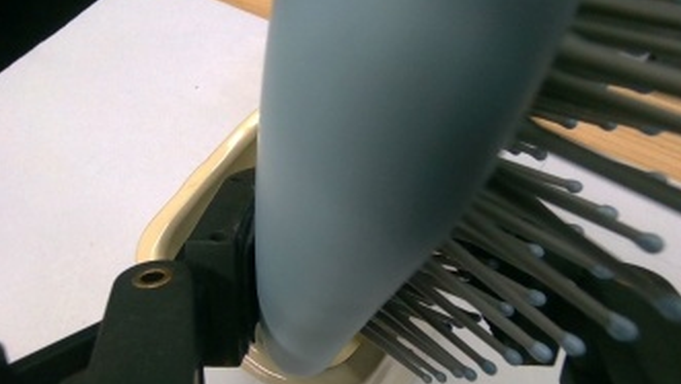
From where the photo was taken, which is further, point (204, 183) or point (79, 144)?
point (79, 144)

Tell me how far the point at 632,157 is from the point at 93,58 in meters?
0.40

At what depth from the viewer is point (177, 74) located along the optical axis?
33.3 centimetres

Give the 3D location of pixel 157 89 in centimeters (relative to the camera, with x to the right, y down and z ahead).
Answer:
(-13.6, -7.6, 32.7)

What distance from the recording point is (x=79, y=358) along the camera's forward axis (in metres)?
0.06

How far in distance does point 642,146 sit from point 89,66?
1.314 feet

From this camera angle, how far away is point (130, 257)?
252mm

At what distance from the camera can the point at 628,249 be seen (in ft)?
0.74

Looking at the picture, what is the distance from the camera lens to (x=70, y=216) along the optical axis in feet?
0.90

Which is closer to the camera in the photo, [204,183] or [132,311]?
[132,311]

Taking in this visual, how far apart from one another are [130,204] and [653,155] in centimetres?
32.3

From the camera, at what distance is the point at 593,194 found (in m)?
0.24

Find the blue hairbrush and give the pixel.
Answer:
(377, 130)

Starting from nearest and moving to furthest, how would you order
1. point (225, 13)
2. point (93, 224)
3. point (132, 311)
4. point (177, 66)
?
point (132, 311), point (93, 224), point (177, 66), point (225, 13)

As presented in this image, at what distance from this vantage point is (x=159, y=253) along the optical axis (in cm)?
13.0

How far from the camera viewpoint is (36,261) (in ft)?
0.85

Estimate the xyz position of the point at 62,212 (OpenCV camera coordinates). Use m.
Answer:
(-0.174, 0.013, 0.275)
